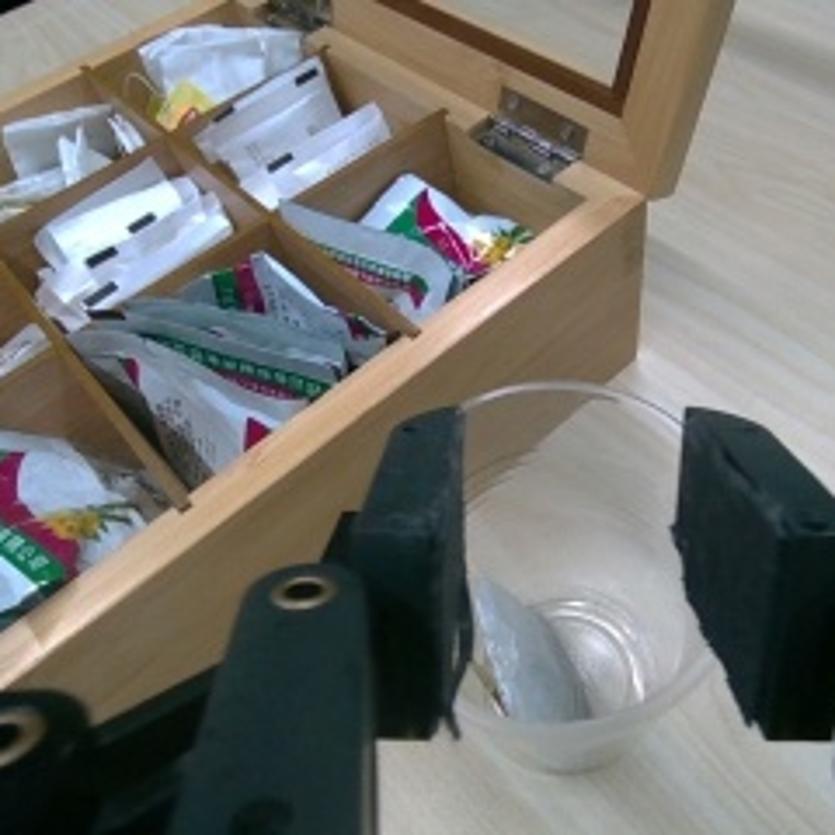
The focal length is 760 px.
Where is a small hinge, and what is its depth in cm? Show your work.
Location: (527, 133)
Edges: (518, 166), (550, 108)
Size in pixels = √((550 - 518)² + (166 - 108)²) = 66 px
Real size ≈ 2.1 cm
Depth = focal length × real size / size in pixels = 760 × 2.1 / 66 = 24.2 cm
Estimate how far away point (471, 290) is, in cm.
20.2
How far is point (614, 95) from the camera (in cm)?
21.8
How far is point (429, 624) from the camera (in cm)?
7.5
